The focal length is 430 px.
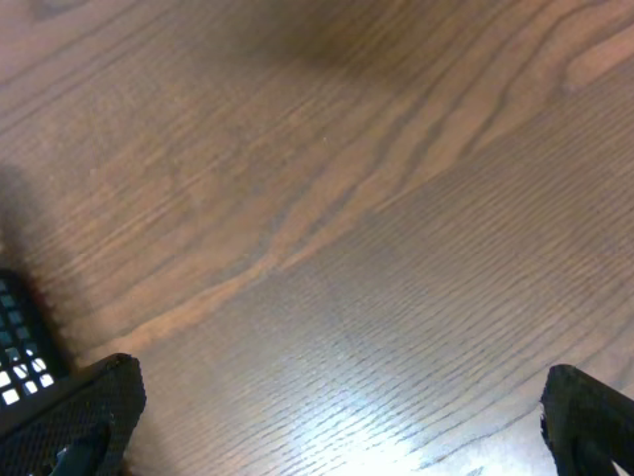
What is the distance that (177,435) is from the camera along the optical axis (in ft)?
1.023

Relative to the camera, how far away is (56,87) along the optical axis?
32.1 cm

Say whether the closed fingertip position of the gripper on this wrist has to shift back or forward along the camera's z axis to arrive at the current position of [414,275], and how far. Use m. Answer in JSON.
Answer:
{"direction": "forward", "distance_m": 0.188}

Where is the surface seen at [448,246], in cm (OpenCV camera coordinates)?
(8.7, 0.6, 27.9)

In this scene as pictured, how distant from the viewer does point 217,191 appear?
0.303 meters

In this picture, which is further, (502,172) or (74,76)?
(74,76)

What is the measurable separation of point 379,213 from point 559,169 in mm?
119

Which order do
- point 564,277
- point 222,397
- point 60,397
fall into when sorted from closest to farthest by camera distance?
point 60,397 → point 564,277 → point 222,397

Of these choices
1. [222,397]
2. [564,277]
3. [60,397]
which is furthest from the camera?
[222,397]

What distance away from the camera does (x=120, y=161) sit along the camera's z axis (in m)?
0.314

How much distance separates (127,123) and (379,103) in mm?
180

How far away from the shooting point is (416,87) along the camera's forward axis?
0.280 meters

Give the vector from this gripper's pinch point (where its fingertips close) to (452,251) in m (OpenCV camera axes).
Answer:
(0.085, -0.025, 0.184)

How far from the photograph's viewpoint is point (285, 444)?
0.982ft

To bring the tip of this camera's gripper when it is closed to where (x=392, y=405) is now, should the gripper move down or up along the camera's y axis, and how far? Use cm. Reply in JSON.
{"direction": "down", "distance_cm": 7.8}

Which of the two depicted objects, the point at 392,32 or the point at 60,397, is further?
the point at 392,32

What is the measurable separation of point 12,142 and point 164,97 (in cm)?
12.3

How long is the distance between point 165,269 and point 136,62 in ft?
0.487

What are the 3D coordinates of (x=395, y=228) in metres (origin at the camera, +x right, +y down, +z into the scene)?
(0.053, -0.007, 0.284)

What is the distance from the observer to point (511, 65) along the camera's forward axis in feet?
0.886

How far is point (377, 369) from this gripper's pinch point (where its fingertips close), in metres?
0.204

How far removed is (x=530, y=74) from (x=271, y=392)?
27.4cm

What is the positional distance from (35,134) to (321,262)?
0.233m

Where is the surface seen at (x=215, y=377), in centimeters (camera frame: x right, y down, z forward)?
(-7.1, 9.8, 30.6)

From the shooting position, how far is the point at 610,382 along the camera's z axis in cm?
26.5

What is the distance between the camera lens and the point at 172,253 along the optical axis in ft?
1.015
